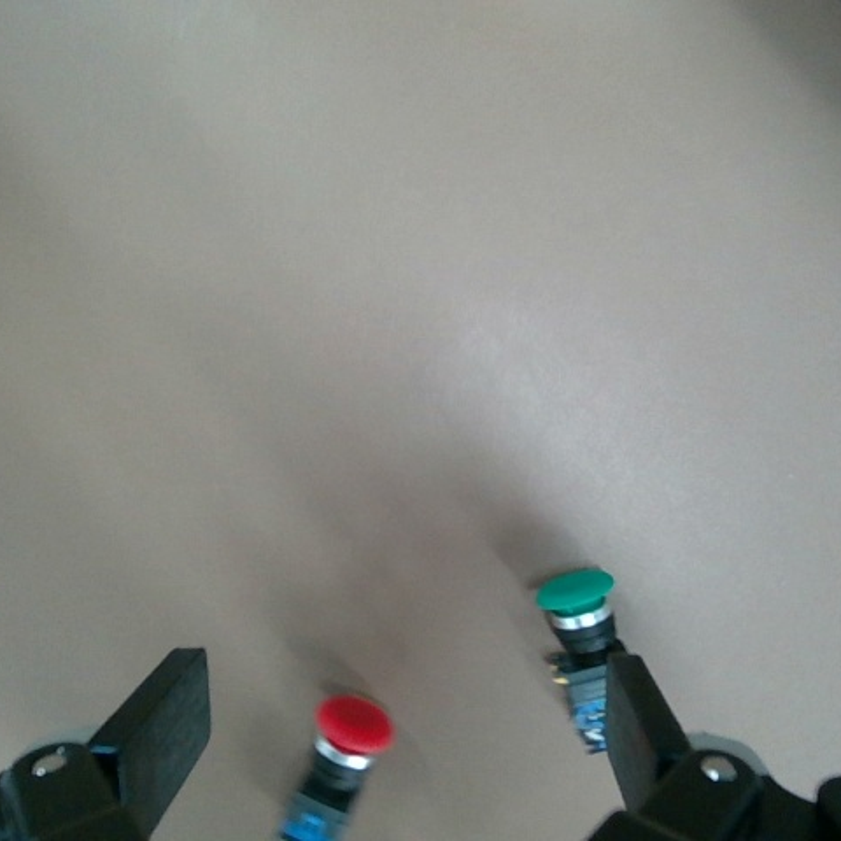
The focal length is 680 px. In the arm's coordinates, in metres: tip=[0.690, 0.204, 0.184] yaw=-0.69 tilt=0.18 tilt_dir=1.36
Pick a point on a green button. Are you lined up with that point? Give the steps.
Green button: at (572, 594)
Where the gripper would land: (463, 554)
Offset right in the image ≈ 0.051 m
Offset up in the image ≈ -0.015 m
Image right, in the arm's axes = (cos(yaw), sin(yaw)) = (cos(-0.69), sin(-0.69)) = (0.771, -0.637)
Image up, in the arm's axes = (-sin(yaw), cos(yaw)) = (0.637, 0.771)
Move = offset right × image right + offset up × image up = 0.051 × (0.771, -0.637) + (-0.015) × (0.637, 0.771) = (0.030, -0.044) m
New position = tip + move = (0.690, 0.204) + (0.030, -0.044) = (0.720, 0.160) m
Distance to move = √(0.030² + (-0.044)²) = 0.053 m
Lined up (within 0.02 m)? 0.053 ≥ 0.02, so no
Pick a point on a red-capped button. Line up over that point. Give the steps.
Red-capped button: at (354, 726)
Where the gripper would land: (463, 554)
Offset right in the image ≈ -0.051 m
Offset up in the image ≈ -0.077 m
Image right, in the arm's axes = (cos(yaw), sin(yaw)) = (cos(-0.69), sin(-0.69)) = (0.771, -0.637)
Image up, in the arm's axes = (-sin(yaw), cos(yaw)) = (0.637, 0.771)
Move = offset right × image right + offset up × image up = -0.051 × (0.771, -0.637) + (-0.077) × (0.637, 0.771) = (-0.088, -0.027) m
New position = tip + move = (0.690, 0.204) + (-0.088, -0.027) = (0.602, 0.177) m
Distance to move = √((-0.088)² + (-0.027)²) = 0.092 m
Lined up before the move (within 0.02 m)? 0.092 ≥ 0.02, so no
